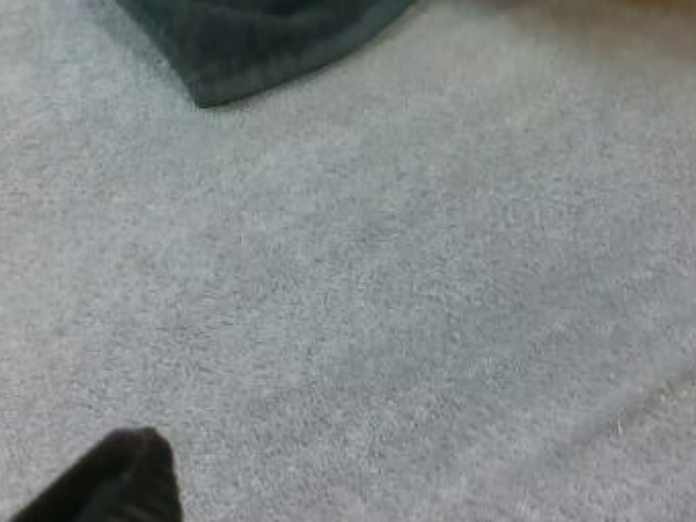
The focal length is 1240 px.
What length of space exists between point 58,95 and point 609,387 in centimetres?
27.0

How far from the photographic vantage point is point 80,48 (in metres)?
0.58

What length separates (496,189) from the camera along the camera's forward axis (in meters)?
0.53

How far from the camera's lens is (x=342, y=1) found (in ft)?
1.96

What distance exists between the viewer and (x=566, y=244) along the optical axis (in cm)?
50.7

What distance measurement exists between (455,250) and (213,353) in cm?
10.7

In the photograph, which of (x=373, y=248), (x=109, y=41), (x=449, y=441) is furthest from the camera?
(x=109, y=41)

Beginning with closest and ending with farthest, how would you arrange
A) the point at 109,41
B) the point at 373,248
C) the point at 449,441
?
the point at 449,441 < the point at 373,248 < the point at 109,41

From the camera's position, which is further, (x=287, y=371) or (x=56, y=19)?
(x=56, y=19)

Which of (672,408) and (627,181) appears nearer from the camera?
(672,408)

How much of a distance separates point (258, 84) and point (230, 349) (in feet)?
0.49

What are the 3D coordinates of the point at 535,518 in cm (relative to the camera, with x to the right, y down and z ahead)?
(6.3, 8.7, 42.0)

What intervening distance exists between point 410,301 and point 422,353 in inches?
0.99

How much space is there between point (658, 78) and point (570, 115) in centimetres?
5.6

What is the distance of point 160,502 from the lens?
101mm

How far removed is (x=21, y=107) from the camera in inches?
21.61

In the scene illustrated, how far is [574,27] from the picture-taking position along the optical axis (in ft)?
2.00

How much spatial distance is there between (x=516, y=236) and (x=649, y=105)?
0.11m

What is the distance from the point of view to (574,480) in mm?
431

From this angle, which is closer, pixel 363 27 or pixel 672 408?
pixel 672 408

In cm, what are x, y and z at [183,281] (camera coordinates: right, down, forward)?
(-6.3, 0.8, 48.5)

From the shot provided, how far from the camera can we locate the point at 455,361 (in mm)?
464

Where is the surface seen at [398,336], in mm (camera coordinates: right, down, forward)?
(19, 29, 470)
